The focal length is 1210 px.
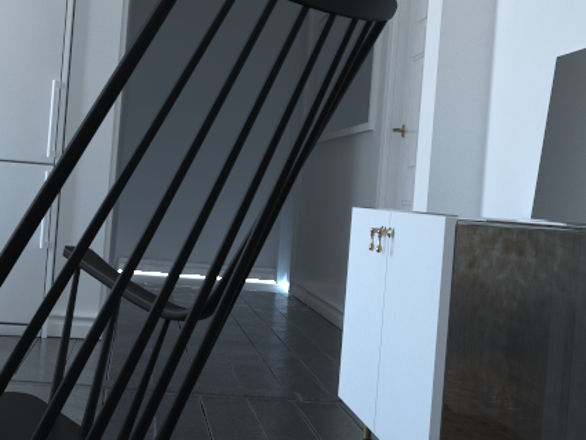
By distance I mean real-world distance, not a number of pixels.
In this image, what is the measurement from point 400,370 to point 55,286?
1.85m

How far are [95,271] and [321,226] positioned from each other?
252 inches

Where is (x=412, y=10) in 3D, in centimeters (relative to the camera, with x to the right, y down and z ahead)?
(60, -106, 613)

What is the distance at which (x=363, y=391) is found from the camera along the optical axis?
354 centimetres

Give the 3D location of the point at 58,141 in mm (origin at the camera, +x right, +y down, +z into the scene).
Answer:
(-1104, -370, 5671)

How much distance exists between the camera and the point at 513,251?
7679 millimetres

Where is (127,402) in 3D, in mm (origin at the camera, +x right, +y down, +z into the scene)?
(-572, 628, 4196)

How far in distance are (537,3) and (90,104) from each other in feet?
8.20

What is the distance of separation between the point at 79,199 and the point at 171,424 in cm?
428

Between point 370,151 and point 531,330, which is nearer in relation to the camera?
point 370,151

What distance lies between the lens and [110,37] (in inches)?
227

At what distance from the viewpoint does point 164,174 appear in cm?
1059

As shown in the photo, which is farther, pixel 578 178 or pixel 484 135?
pixel 484 135

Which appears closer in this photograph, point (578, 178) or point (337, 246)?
point (578, 178)

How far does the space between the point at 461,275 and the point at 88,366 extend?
315cm

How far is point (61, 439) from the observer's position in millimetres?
1809

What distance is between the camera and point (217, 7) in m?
10.6

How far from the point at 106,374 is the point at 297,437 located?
1260 millimetres

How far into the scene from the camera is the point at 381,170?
6.22 metres

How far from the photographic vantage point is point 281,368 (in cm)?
530

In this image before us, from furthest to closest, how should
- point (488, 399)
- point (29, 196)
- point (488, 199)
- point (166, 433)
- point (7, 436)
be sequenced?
point (488, 399)
point (29, 196)
point (488, 199)
point (7, 436)
point (166, 433)

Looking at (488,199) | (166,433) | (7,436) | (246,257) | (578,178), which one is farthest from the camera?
(488,199)

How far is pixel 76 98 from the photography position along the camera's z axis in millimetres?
5746
